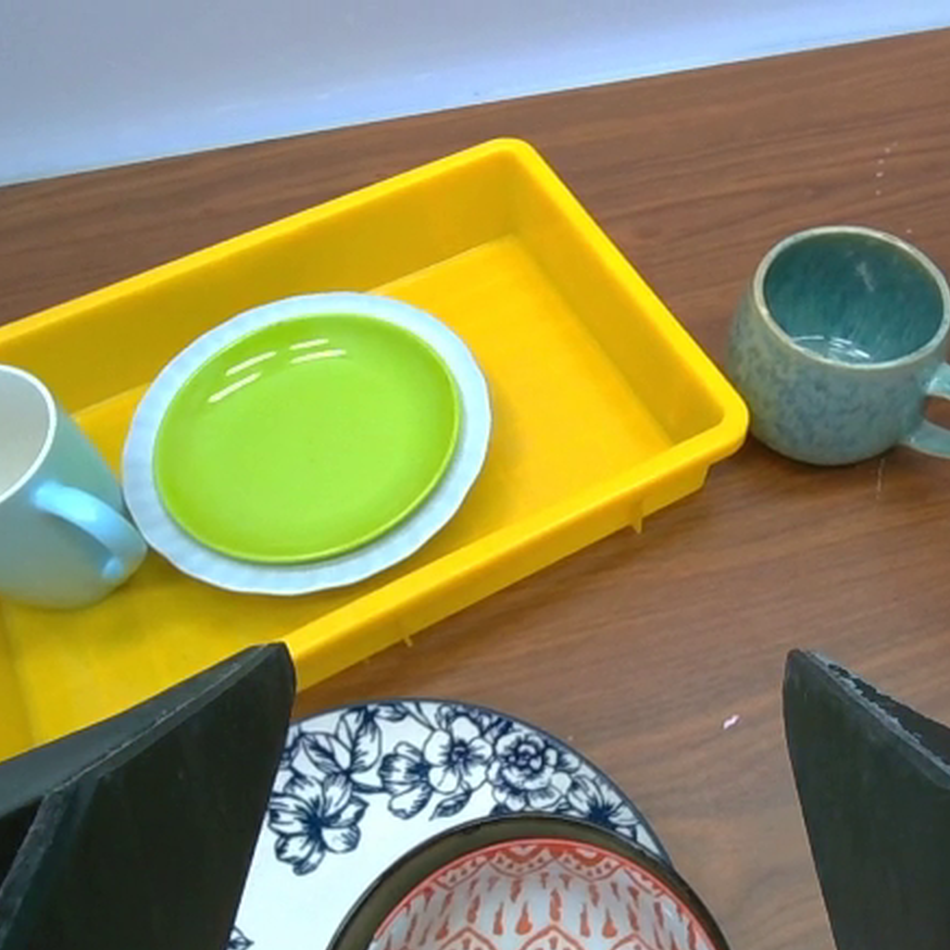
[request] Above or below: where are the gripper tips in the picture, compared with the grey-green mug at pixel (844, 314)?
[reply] Below.
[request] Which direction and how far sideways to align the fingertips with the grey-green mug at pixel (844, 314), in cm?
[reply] Right 15.6 centimetres.
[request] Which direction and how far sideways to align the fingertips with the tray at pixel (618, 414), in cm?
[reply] Right 3.1 centimetres.
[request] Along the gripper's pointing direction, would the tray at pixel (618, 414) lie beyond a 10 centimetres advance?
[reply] Yes.
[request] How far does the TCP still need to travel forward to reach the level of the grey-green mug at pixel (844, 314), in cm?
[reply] 31.9 centimetres.
